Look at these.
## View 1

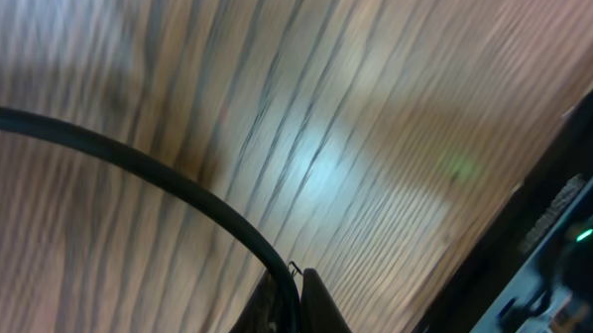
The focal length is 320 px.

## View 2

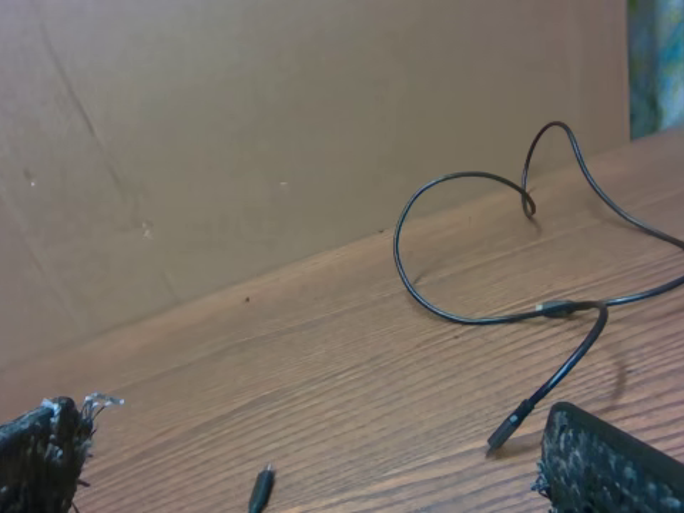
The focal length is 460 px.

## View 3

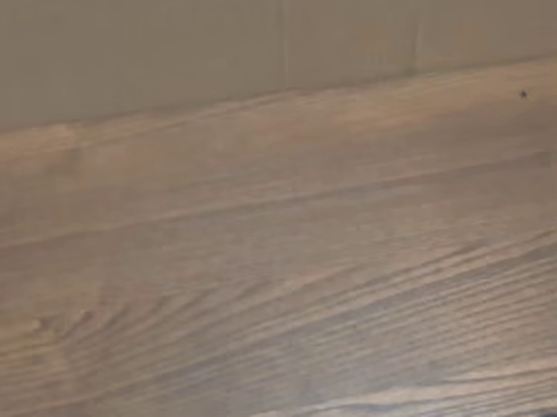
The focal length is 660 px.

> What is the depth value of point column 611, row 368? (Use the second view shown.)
around 0.323 m
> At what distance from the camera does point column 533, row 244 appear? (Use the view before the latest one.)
around 0.494 m
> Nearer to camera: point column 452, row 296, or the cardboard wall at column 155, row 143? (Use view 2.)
point column 452, row 296
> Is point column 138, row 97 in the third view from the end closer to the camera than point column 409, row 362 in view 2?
yes
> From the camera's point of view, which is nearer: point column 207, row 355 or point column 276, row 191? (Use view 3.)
point column 207, row 355
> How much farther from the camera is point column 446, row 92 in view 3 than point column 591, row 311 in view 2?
0.346 m
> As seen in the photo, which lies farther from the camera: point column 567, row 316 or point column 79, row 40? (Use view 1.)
point column 567, row 316
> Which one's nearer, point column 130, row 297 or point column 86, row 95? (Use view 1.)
point column 86, row 95
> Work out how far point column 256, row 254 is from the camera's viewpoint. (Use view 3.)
around 0.563 m
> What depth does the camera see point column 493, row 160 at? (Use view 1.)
around 0.173 m
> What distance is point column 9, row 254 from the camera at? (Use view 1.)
around 0.109 m
